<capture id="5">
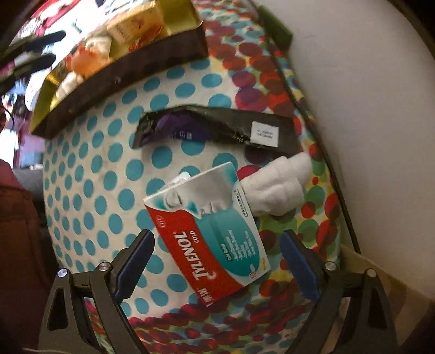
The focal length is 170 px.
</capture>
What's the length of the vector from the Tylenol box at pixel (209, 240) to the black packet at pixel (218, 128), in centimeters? A string stretched from the Tylenol box at pixel (209, 240) to the black packet at pixel (218, 128) would measure 9.2 centimeters.
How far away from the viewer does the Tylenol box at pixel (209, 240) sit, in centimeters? Along the camera's viewing axis, the Tylenol box at pixel (209, 240) is 11.7 centimeters out.
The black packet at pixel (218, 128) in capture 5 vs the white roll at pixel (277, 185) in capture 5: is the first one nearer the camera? no
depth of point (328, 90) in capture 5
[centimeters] Point (328, 90) in capture 5 lies at roughly 12.3 centimeters from the camera.
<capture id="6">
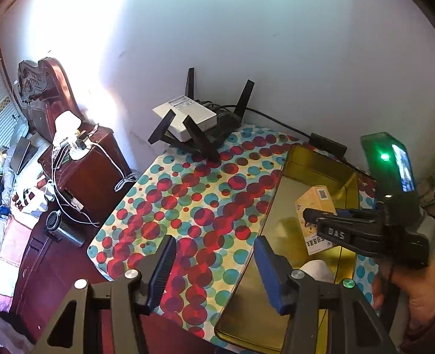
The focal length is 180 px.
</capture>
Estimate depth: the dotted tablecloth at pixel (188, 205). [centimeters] As far as I can tell, the dotted tablecloth at pixel (188, 205) is 30.2 centimeters from the camera.
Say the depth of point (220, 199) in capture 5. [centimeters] The image puts point (220, 199) in capture 5 at a depth of 11.8 centimeters.
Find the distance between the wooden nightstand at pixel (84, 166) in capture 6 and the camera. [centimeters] From the lens, the wooden nightstand at pixel (84, 166) in capture 6 is about 68.3 centimeters away.
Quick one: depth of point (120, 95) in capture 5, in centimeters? Point (120, 95) in capture 5 sits 17.5 centimeters from the camera.
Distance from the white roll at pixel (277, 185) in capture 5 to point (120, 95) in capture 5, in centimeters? The vector from point (120, 95) in capture 5 to the white roll at pixel (277, 185) in capture 5 has a length of 22.1 centimeters.
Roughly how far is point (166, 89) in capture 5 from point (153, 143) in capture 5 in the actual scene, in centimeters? The distance from point (166, 89) in capture 5 to point (153, 143) in capture 5 is 7.0 centimeters.
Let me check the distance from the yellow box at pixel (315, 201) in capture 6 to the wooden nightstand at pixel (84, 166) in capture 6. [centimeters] Taking depth into account, the yellow box at pixel (315, 201) in capture 6 and the wooden nightstand at pixel (84, 166) in capture 6 are 88.8 centimeters apart.
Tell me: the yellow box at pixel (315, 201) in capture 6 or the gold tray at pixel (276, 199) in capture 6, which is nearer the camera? Between the yellow box at pixel (315, 201) in capture 6 and the gold tray at pixel (276, 199) in capture 6, the one more in the foreground is the yellow box.
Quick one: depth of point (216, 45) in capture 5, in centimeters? Point (216, 45) in capture 5 appears at a camera distance of 16.7 centimeters.
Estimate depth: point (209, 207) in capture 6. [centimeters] The image puts point (209, 207) in capture 6 at a depth of 29.9 centimeters.
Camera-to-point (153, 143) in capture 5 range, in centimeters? Point (153, 143) in capture 5 appears at a camera distance of 16.7 centimeters.
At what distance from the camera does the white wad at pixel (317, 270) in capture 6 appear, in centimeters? As far as I can tell, the white wad at pixel (317, 270) in capture 6 is 18.5 centimeters from the camera.
